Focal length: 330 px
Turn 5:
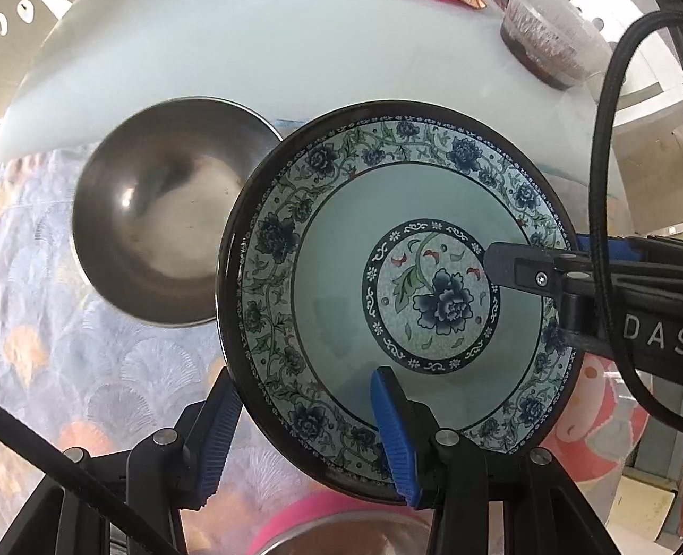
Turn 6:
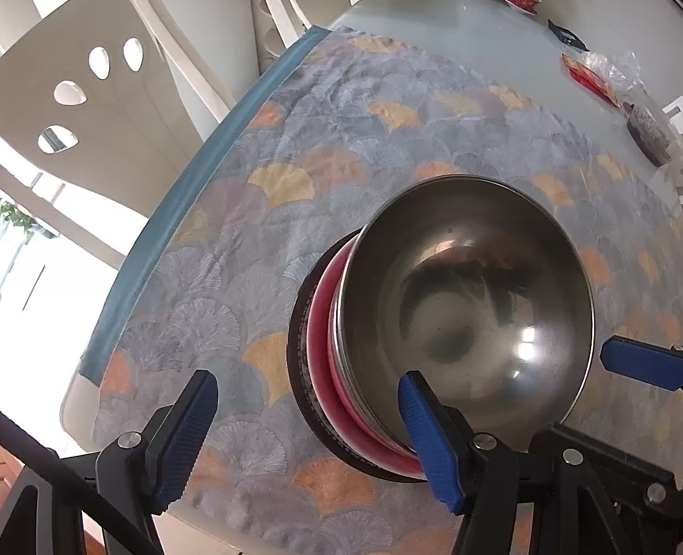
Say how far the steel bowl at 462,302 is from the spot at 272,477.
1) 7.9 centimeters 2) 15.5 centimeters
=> 2
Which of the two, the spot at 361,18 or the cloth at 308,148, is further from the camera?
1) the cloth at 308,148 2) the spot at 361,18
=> 2
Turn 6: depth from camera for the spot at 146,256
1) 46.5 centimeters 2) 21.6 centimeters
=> 2
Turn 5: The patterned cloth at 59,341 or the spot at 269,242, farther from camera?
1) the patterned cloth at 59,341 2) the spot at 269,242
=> 1
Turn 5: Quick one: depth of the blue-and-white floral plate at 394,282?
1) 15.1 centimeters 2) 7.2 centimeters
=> 1
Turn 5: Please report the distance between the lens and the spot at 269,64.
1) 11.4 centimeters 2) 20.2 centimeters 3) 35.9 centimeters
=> 2
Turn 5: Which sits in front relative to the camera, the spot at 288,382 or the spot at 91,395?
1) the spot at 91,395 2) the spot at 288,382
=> 2
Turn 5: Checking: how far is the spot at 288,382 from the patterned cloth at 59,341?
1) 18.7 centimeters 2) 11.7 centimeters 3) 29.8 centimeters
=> 1
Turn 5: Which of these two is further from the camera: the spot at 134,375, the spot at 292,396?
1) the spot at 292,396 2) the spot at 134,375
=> 2
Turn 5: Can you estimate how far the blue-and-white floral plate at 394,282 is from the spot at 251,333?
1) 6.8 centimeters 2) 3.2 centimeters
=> 1
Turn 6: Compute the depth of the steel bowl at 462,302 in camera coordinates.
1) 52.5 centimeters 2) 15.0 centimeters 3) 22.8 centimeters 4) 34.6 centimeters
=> 2
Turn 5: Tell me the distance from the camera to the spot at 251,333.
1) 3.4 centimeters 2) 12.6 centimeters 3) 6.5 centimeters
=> 2
